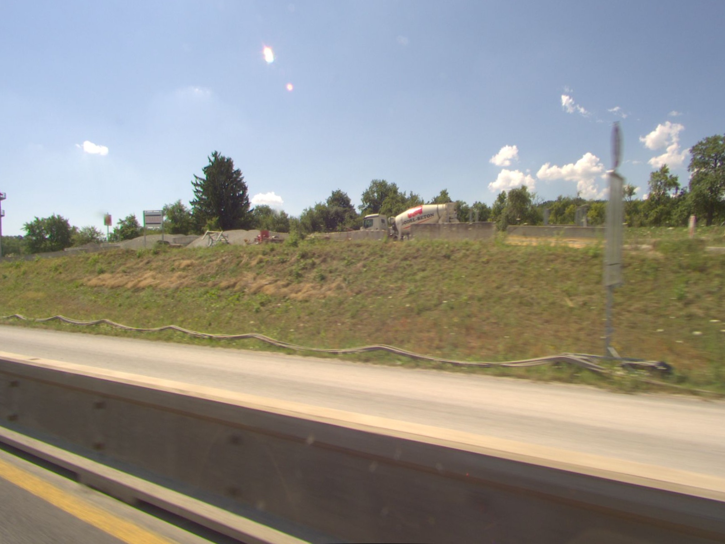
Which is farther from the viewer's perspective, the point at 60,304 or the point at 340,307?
the point at 60,304

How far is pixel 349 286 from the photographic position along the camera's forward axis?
664 inches

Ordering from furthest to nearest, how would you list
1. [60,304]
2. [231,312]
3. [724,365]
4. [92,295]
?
[92,295]
[60,304]
[231,312]
[724,365]

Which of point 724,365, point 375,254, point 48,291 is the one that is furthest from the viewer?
point 48,291

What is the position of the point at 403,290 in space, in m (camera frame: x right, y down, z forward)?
(1.48, 0.63, 15.73)

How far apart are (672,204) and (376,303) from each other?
68813 mm

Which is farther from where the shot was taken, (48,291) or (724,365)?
(48,291)

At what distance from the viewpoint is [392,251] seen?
730 inches

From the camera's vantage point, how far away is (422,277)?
1619 centimetres

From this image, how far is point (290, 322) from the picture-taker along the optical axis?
50.4 feet

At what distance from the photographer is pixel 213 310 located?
17.2m

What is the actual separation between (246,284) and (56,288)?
15.6 meters

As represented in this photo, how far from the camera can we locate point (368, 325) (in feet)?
44.8

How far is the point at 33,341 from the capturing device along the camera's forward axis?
12.0 meters

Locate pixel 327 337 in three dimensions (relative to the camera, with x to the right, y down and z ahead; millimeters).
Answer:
(-1048, 1883, 13401)

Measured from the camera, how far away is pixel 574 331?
423 inches

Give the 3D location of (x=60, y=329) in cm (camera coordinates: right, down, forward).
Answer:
(-1072, 196, 1611)

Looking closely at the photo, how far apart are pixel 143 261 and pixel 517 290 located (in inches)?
876

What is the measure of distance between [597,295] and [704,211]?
230 feet

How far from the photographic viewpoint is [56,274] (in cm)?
3005

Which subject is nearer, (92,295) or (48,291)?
(92,295)

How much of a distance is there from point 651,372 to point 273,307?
41.5 ft

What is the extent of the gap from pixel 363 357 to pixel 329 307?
6.49 metres
